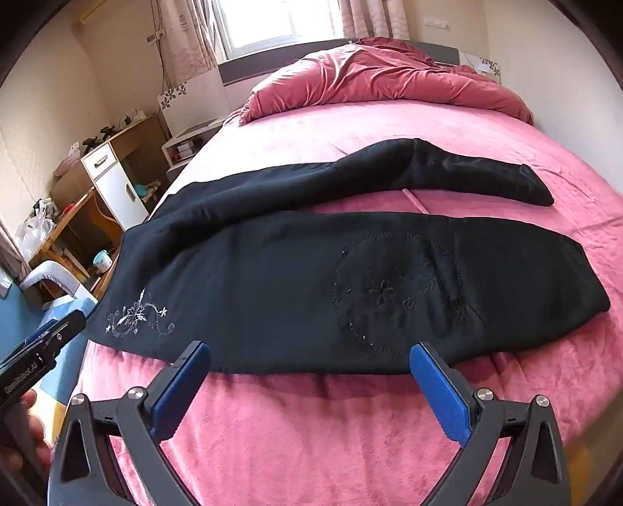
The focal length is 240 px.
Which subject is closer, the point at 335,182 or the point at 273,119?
the point at 335,182

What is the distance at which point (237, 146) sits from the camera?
687 mm

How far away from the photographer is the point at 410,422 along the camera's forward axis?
162mm

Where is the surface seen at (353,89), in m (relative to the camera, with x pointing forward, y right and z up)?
(0.844, 0.205, 0.825)

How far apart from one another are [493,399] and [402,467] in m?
0.14

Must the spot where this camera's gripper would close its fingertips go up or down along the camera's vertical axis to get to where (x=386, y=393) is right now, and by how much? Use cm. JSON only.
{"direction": "down", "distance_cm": 7.1}

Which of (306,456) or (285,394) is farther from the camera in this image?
(285,394)

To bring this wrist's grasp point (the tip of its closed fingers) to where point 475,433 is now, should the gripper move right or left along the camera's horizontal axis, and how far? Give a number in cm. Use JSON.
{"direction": "right", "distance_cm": 5.1}

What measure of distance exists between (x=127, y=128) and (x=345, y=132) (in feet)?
6.02

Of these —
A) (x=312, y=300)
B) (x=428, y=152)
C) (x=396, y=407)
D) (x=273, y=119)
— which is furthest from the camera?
(x=273, y=119)

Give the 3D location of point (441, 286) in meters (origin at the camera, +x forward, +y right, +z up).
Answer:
(0.225, 0.140, -0.016)

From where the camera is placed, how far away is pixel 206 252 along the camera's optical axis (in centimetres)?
32.0

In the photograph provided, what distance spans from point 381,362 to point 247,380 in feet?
0.42

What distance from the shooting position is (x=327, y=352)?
0.687 feet

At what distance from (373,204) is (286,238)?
0.14m

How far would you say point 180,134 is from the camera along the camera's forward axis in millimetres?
1499

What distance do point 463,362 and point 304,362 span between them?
0.503ft

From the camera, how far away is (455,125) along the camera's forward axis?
57.6cm

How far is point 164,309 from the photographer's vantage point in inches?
10.70

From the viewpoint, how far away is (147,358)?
0.24 m

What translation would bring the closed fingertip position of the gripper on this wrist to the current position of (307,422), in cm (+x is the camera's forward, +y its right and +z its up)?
(5.1, -0.2, -9.6)

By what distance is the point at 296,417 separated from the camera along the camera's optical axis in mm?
186

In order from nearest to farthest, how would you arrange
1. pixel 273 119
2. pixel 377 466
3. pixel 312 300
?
pixel 377 466, pixel 312 300, pixel 273 119

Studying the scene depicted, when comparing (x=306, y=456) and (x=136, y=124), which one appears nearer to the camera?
(x=306, y=456)

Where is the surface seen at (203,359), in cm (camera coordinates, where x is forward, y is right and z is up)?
(10.9, -5.4, -4.6)

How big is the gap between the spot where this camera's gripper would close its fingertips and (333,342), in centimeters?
9.4

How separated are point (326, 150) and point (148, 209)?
1.72 m
